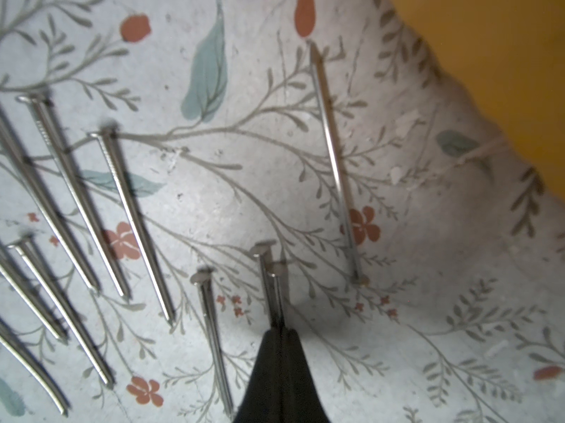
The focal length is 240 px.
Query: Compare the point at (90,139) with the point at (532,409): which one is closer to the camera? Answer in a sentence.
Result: Of the point at (532,409) and the point at (90,139), the one nearer the lens is the point at (90,139).
